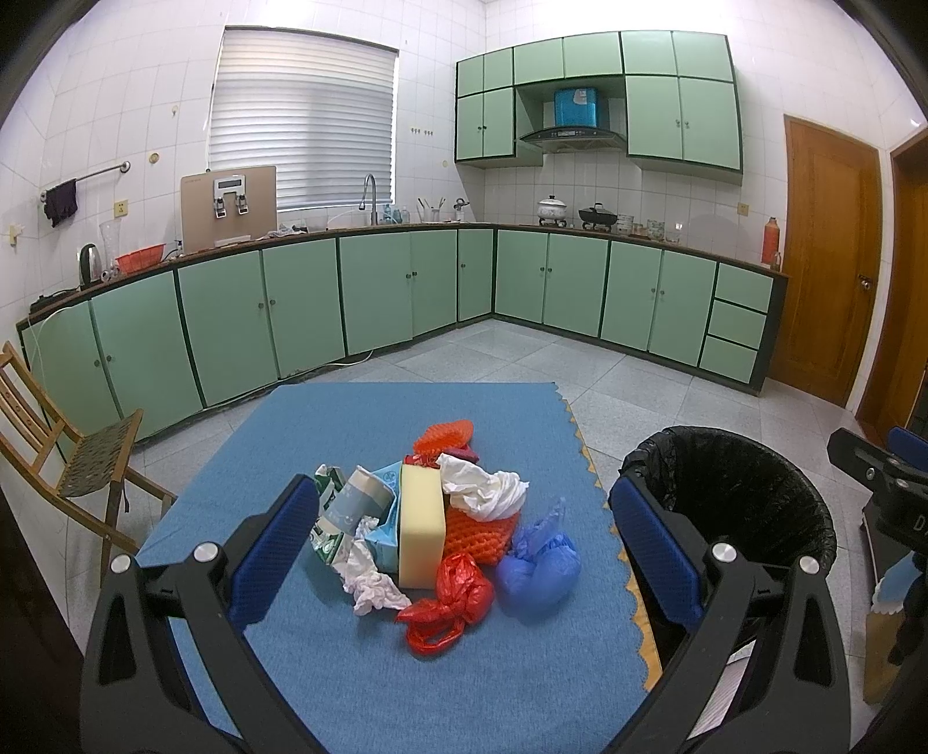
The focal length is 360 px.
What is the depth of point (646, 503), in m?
0.090
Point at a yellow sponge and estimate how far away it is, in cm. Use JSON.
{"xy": [420, 485], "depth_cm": 29.3}
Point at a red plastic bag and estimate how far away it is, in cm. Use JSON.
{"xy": [436, 624], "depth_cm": 23.8}
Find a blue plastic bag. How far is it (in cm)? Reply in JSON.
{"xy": [539, 572], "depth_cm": 26.8}
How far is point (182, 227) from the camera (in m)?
1.202
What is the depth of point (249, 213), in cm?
145.4
